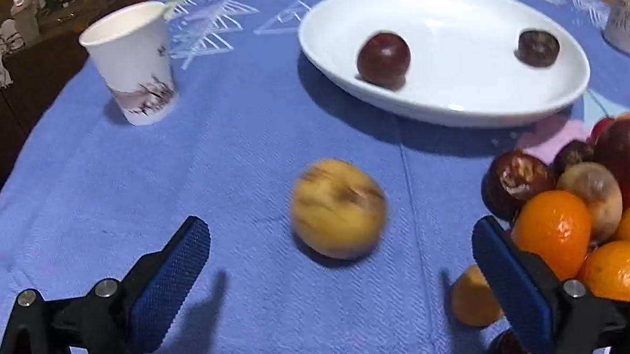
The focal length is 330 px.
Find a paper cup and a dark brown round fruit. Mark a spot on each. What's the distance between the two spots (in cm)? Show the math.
Paper cup: pixel (128, 43), depth: about 18.3 cm
Dark brown round fruit: pixel (384, 57), depth: about 21.4 cm
Gap in the image plane: about 17.5 cm
Depth gap = 21.4 - 18.3 = 3.1 cm
Total distance = sqrt(gap in the image plane^2 + depth gap^2) = sqrt(17.5^2 + 3.1^2) = 17.8 cm
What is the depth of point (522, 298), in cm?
6.8
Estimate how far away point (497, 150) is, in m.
0.196
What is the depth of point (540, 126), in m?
0.211
